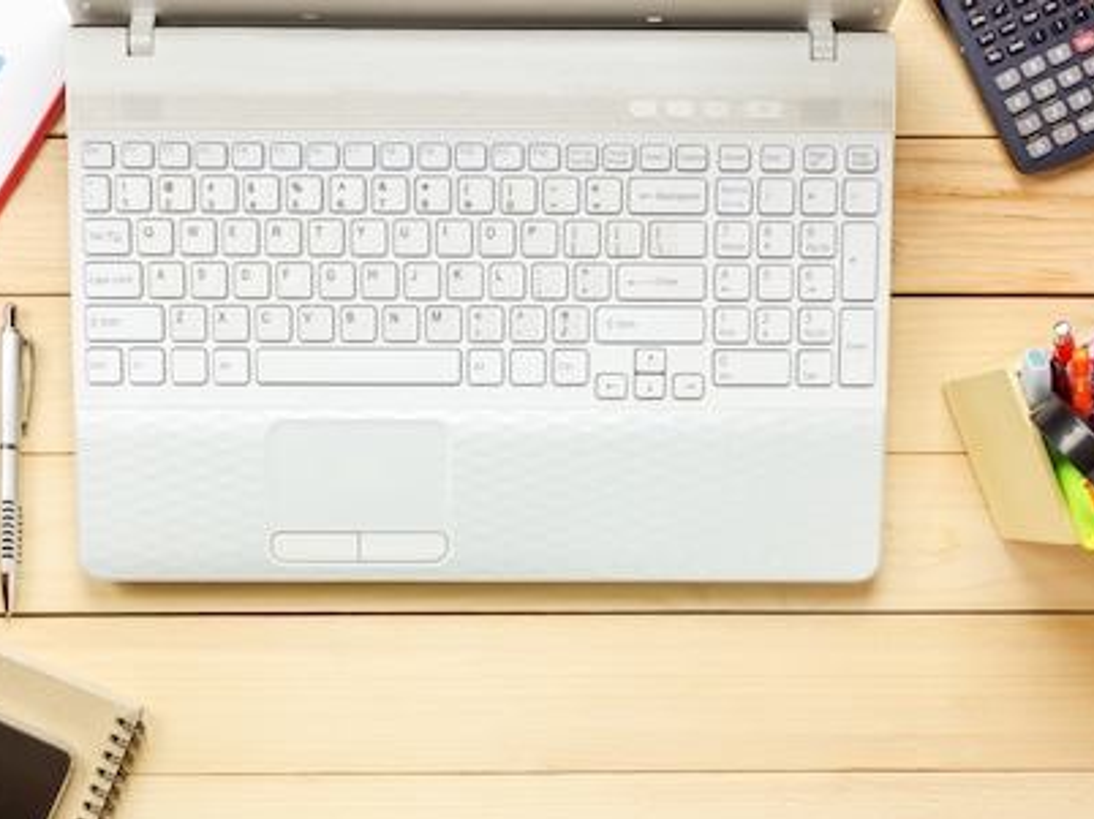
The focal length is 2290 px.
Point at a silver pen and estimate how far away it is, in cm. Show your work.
Position in the image: (9, 447)
Edge pixels: (6, 616), (14, 306)
Size in pixels = √((14 - 6)² + (616 - 306)²) = 310 px
Actual size ≈ 14.0 cm
Distance = focal length × actual size / size in pixels = 2290 × 14.0 / 310 = 103.4 cm
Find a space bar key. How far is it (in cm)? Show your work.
Position in the image: (357, 368)
Edge pixels: (259, 368), (458, 368)
Size in pixels = 458 - 259 = 199 px
Actual size ≈ 8.8 cm
Distance = focal length × actual size / size in pixels = 2290 × 8.8 / 199 = 101.3 cm
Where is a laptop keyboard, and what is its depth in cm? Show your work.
Position in the image: (483, 268)
Edge pixels: (83, 268), (874, 268)
Size in pixels = 874 - 83 = 791 px
Actual size ≈ 35.0 cm
Distance = focal length × actual size / size in pixels = 2290 × 35.0 / 791 = 101.3 cm
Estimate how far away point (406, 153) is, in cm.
100.8
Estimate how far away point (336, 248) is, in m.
1.01
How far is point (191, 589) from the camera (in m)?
1.04
